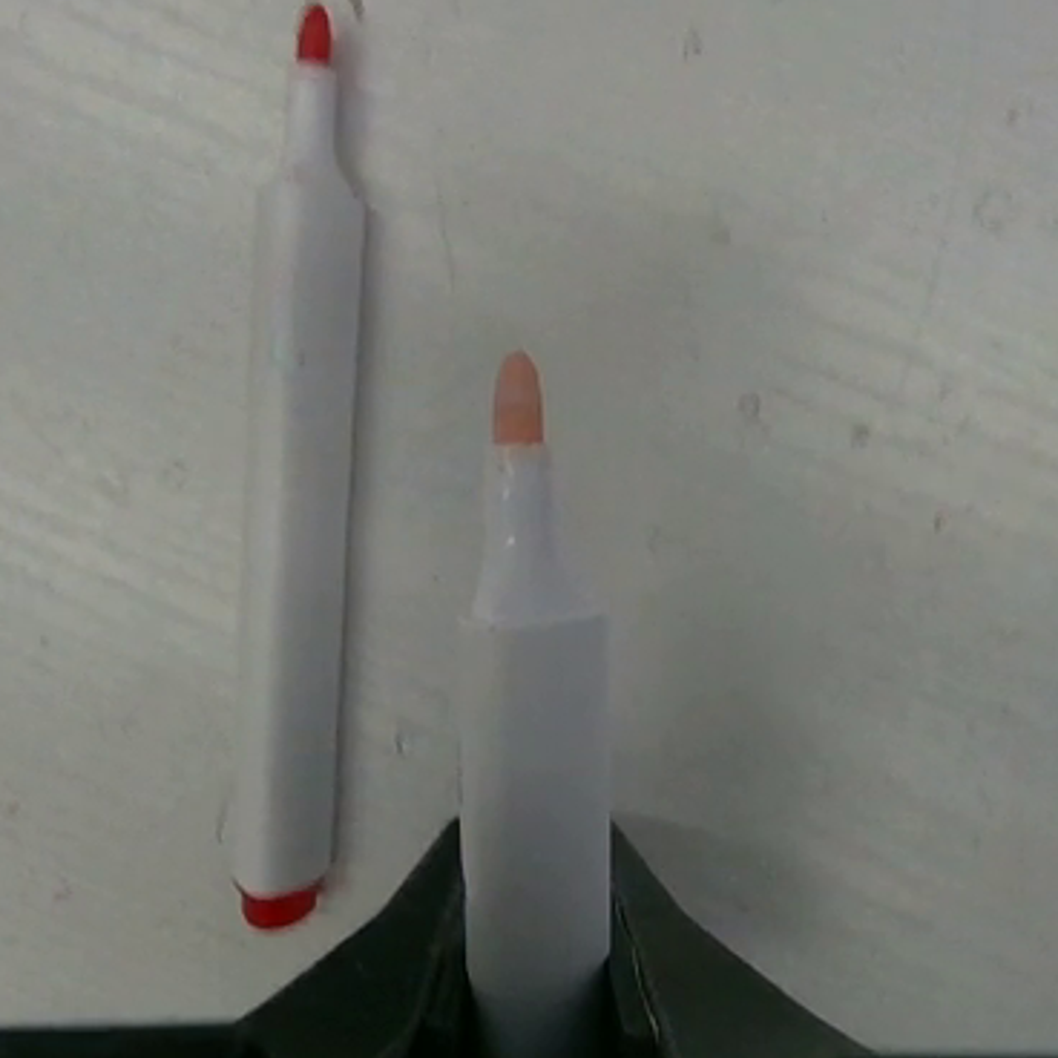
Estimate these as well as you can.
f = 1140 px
how long the white pen at (309,214) is, in centimetres?
11.4

Could you tell me whether the white pen at (309,214) would fit into a gap 3cm wide? Yes or no?
yes

The white pen at (309,214) is how far from the camera, in centimetres?
13.0

